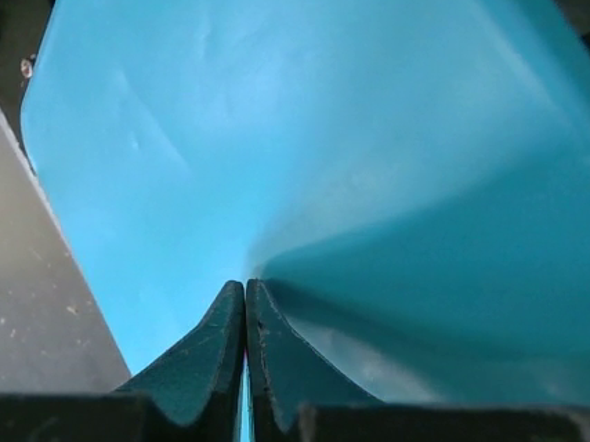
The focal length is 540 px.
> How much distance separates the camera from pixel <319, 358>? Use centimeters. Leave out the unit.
9.2
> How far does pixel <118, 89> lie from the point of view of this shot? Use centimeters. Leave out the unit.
15.4
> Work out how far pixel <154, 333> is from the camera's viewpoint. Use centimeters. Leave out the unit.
18.3
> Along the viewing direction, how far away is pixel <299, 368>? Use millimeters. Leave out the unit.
87
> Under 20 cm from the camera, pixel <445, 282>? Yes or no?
Yes
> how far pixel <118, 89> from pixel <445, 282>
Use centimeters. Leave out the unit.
10.6
